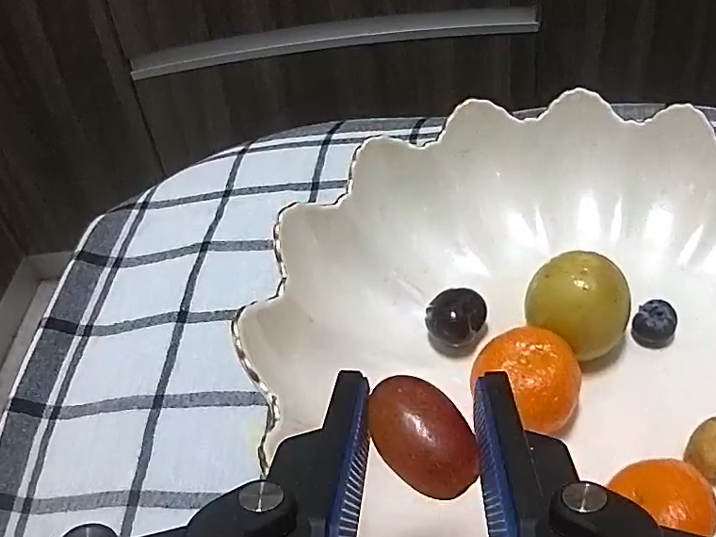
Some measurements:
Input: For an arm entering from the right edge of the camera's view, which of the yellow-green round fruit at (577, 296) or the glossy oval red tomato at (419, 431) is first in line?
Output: The yellow-green round fruit.
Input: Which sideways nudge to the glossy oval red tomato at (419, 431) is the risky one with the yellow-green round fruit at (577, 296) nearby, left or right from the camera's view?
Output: Right.
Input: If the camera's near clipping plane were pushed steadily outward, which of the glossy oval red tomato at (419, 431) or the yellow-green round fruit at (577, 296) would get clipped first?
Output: The glossy oval red tomato.
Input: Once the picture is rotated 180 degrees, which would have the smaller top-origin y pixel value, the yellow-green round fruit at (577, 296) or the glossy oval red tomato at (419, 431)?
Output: The glossy oval red tomato.
